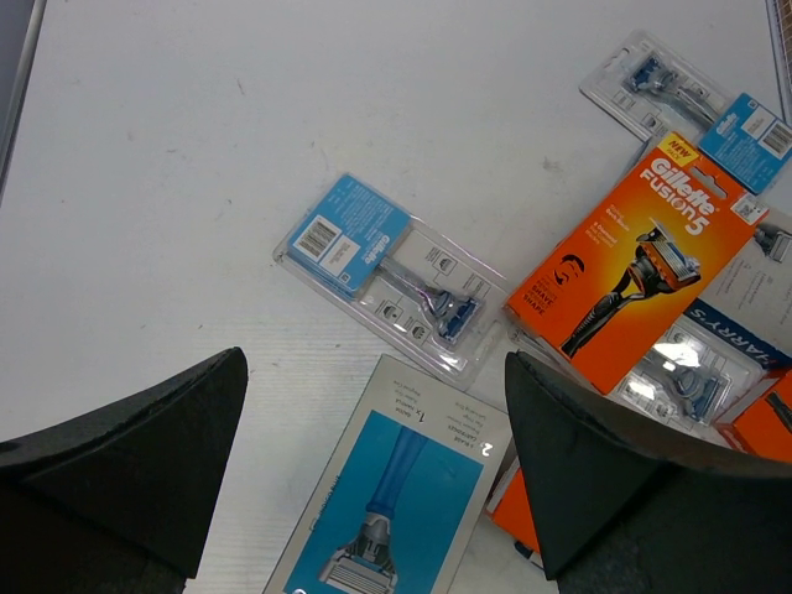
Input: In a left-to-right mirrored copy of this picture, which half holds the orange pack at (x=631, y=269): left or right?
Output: Left
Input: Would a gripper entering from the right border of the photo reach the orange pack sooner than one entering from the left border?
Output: Yes
